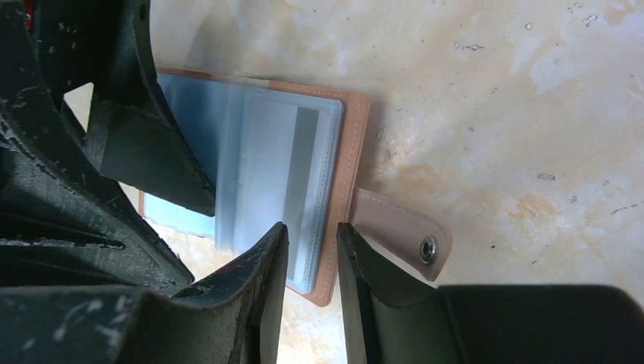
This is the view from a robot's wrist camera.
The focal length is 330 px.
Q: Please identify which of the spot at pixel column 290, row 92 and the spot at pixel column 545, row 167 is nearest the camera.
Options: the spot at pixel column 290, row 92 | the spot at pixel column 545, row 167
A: the spot at pixel column 545, row 167
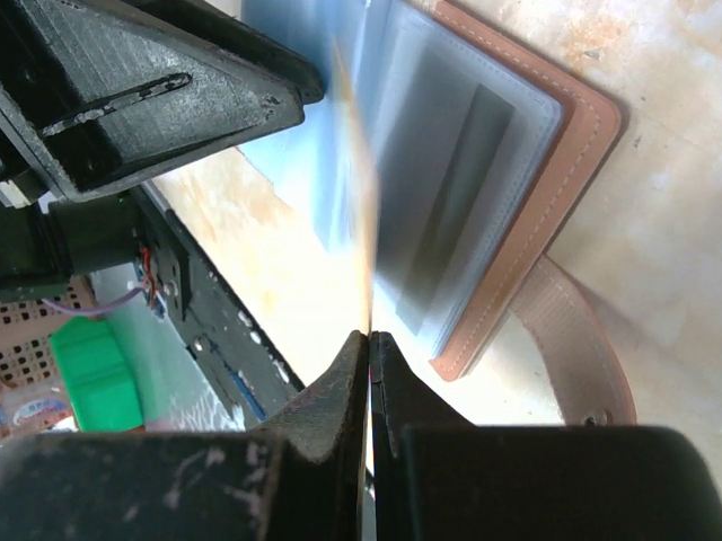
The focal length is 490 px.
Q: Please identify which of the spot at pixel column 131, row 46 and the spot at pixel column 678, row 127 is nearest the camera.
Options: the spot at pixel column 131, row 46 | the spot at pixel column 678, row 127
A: the spot at pixel column 678, row 127
